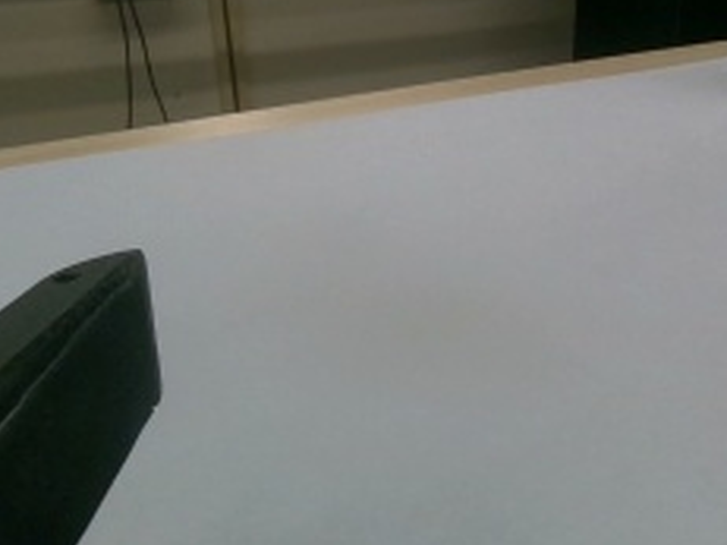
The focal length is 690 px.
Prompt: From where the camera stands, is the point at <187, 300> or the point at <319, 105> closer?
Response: The point at <187, 300>

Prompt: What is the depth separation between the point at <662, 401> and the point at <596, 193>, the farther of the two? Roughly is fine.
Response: 13cm

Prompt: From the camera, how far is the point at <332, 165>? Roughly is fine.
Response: 40cm

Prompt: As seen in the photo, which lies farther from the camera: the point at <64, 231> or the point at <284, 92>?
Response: The point at <284, 92>

